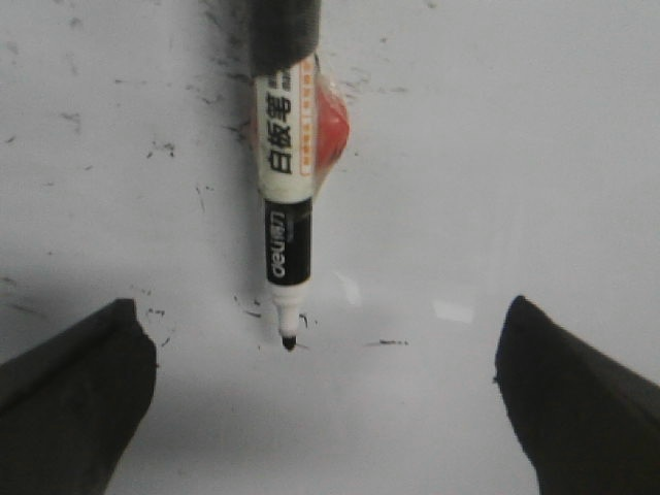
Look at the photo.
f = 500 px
the surface at (x=447, y=294) depth estimate:
20 centimeters
camera-to-surface at (x=259, y=462) distance:
24 centimeters
depth to the surface at (x=9, y=418):
7 centimeters
the surface at (x=292, y=253) depth from viewpoint:
16 centimeters
